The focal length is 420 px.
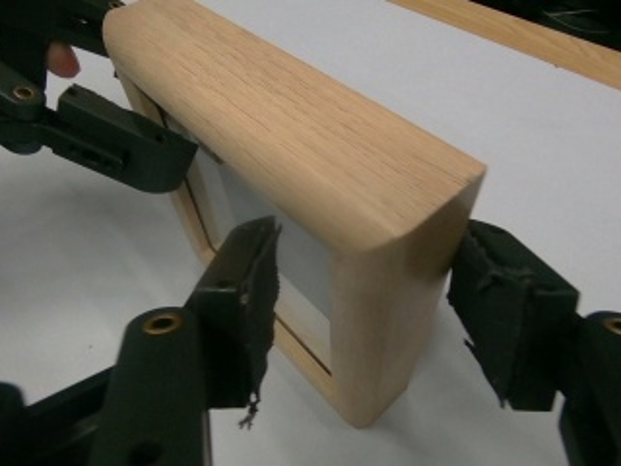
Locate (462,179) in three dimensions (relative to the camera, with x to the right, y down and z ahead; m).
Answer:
(0.027, -0.009, 0.073)

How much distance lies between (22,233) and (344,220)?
0.237 m

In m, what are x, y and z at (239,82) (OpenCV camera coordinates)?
(-0.016, -0.034, 0.094)

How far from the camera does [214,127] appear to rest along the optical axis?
87 millimetres

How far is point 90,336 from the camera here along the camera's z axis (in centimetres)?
19.5

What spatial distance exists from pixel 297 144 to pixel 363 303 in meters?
0.032

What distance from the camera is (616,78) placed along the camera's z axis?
1.112ft

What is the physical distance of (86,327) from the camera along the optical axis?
7.83 inches

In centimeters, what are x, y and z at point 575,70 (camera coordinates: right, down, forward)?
(22.6, -13.8, 34.9)

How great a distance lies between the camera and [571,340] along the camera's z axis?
0.220ft

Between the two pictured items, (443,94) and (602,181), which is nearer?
(602,181)

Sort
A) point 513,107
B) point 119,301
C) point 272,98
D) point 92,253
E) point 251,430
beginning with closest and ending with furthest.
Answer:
point 272,98, point 251,430, point 119,301, point 92,253, point 513,107

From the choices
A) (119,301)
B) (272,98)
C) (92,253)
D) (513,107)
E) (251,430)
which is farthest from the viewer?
(513,107)

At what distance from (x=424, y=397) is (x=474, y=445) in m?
0.025

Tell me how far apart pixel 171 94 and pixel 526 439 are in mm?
170

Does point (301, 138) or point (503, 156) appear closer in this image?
point (301, 138)

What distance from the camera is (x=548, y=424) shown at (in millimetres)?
160

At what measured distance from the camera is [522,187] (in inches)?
9.39

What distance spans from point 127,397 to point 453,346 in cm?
15.6

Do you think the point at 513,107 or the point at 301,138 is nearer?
the point at 301,138

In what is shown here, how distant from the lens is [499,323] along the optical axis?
0.246ft

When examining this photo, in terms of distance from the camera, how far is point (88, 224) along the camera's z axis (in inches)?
9.44

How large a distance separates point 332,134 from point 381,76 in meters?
0.262
